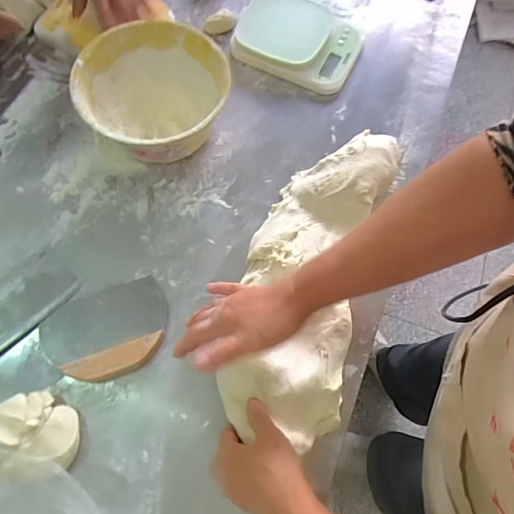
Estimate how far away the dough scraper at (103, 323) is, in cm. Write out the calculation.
Edges: (42, 351), (168, 304)
Real size ≈ 16.9 cm
Size in pixels = √((168 − 42)² + (351 − 304)²) = 134 px
Focal length ≈ 420 px
Depth = focal length × real size ÷ size in pixels = 420 × 16.9 ÷ 134 = 53.0 cm
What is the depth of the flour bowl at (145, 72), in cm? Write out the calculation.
Edges: (69, 89), (230, 89)
Real size ≈ 23.2 cm
Size in pixels = 230 − 69 = 161 px
Depth = focal length × real size ÷ size in pixels = 420 × 23.2 ÷ 161 = 60.5 cm
